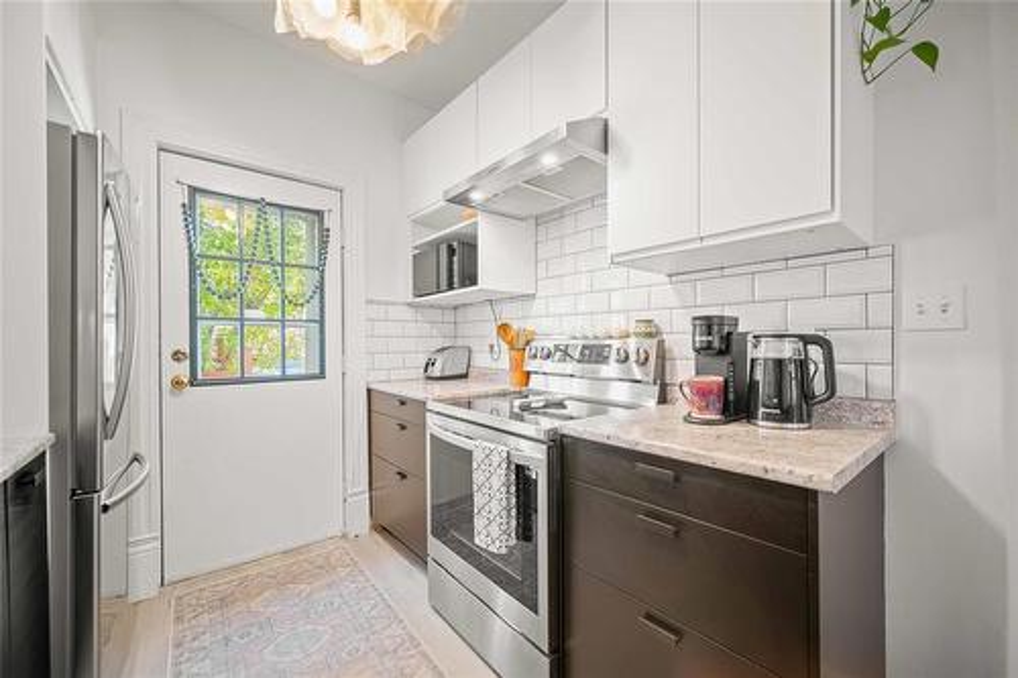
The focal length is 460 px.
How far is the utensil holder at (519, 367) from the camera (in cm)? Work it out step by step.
Opposite edges: (516, 348), (519, 390)
Physical size ≈ 21.6 cm
Size in the image = √((519 - 516)² + (390 - 348)²) = 42 px
Distance = focal length × physical size / size in the image = 460 × 21.6 / 42 = 236.6 cm
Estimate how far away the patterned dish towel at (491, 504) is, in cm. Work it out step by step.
Opposite edges: (493, 443), (496, 555)
Physical size ≈ 36.9 cm
Size in the image = √((496 - 493)² + (555 - 443)²) = 112 px
Distance = focal length × physical size / size in the image = 460 × 36.9 / 112 = 151.6 cm
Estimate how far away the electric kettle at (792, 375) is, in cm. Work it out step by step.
Opposite edges: (792, 333), (792, 428)
Physical size ≈ 25.6 cm
Size in the image = 428 - 333 = 95 px
Distance = focal length × physical size / size in the image = 460 × 25.6 / 95 = 124.0 cm
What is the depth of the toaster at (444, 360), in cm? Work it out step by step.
Opposite edges: (424, 363), (471, 363)
Physical size ≈ 28.5 cm
Size in the image = 471 - 424 = 47 px
Distance = focal length × physical size / size in the image = 460 × 28.5 / 47 = 278.9 cm
